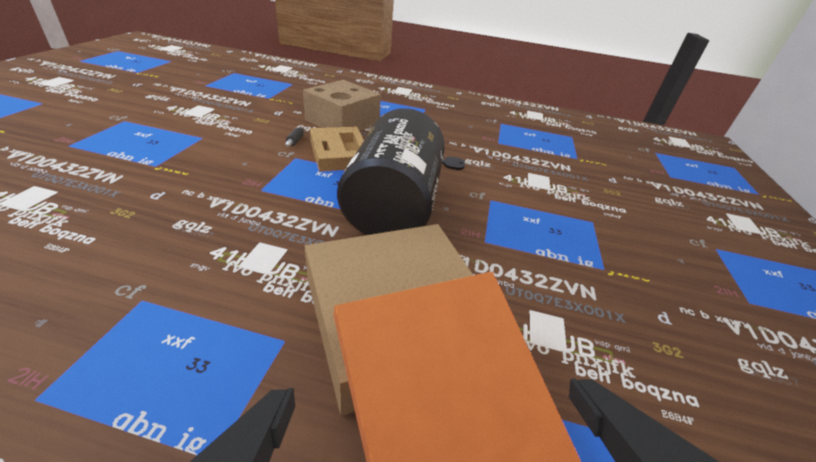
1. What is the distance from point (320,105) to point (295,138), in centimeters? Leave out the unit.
6.0
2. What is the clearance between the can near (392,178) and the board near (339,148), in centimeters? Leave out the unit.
1.1
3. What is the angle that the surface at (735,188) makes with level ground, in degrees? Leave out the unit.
0
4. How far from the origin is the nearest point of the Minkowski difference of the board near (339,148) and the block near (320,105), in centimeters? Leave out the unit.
0.4
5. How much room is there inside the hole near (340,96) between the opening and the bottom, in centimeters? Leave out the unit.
0.7
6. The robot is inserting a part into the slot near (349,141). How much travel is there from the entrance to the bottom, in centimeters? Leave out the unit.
1.2
